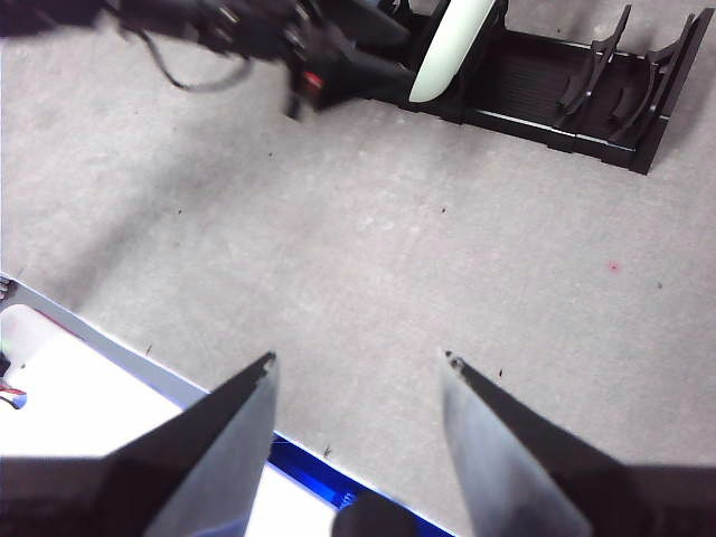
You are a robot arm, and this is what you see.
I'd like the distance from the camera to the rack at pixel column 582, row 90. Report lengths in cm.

48 cm

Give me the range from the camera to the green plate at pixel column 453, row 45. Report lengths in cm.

40 cm

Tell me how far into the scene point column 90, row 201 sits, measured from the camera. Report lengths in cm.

62 cm

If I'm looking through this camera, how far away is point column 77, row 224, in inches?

24 in

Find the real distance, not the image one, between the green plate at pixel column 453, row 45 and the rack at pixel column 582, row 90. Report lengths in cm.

16 cm

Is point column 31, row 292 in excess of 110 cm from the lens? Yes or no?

no

